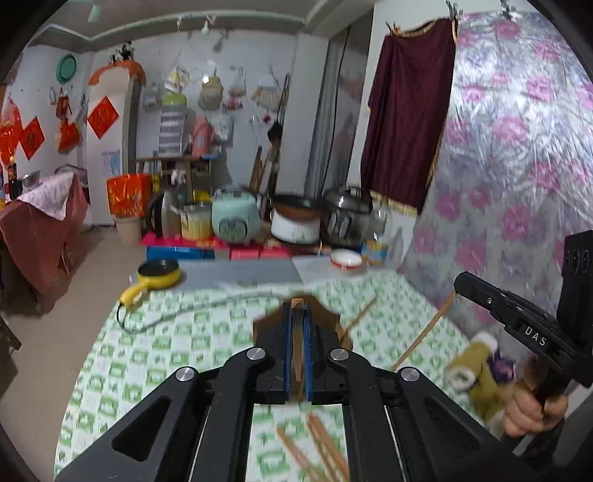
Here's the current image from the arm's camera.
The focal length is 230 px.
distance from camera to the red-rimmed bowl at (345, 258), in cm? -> In camera coordinates, the red-rimmed bowl at (345, 258) has a depth of 85.5 centimetres.
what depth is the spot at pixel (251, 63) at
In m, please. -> The range from the camera to the spot at pixel (251, 63) is 1.714 metres.
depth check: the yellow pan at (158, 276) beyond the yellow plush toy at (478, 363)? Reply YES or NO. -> YES
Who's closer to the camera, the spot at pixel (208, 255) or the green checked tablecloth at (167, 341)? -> Of the two, the spot at pixel (208, 255) and the green checked tablecloth at (167, 341), the one nearest the camera is the green checked tablecloth at (167, 341).
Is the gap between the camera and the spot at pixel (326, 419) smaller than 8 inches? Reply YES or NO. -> NO
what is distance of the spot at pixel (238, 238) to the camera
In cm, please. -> The camera is separated from the spot at pixel (238, 238) by 92.3 centimetres.
